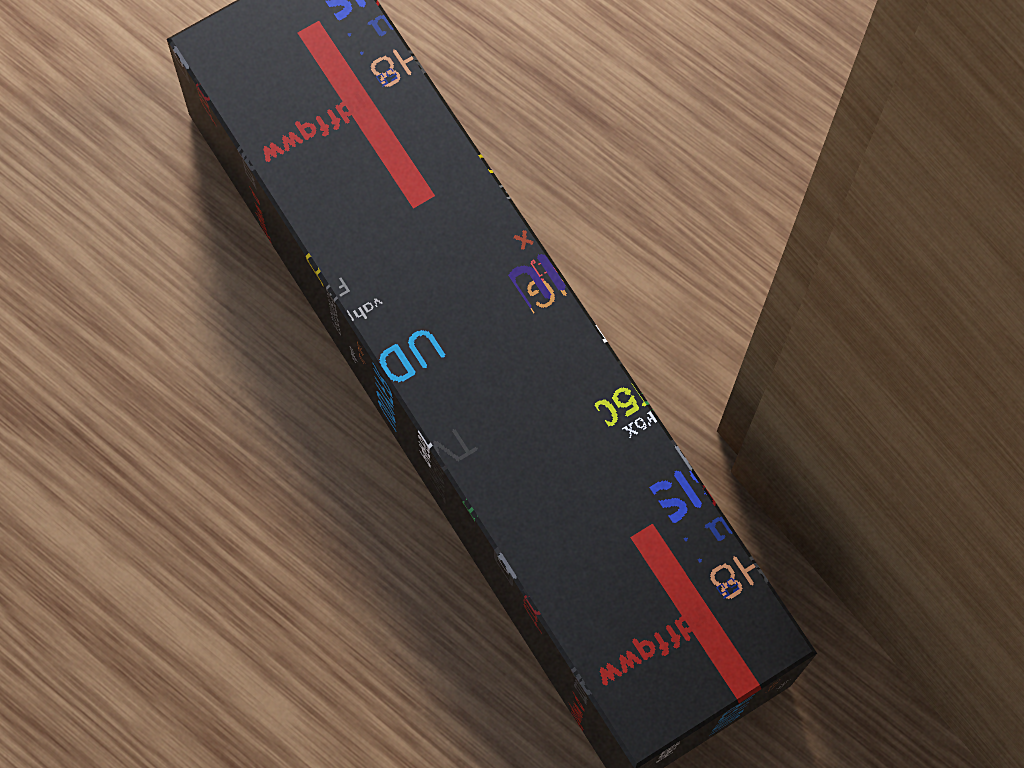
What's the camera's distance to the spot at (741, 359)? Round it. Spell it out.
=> fifty centimetres
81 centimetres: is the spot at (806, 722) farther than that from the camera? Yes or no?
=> no
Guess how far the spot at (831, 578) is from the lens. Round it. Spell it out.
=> forty-eight centimetres
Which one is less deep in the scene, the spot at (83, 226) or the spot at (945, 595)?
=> the spot at (945, 595)
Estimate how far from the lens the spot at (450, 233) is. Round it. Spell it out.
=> forty-six centimetres
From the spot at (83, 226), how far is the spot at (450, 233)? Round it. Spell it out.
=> nine centimetres
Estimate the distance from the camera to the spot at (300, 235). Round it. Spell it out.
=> forty-six centimetres
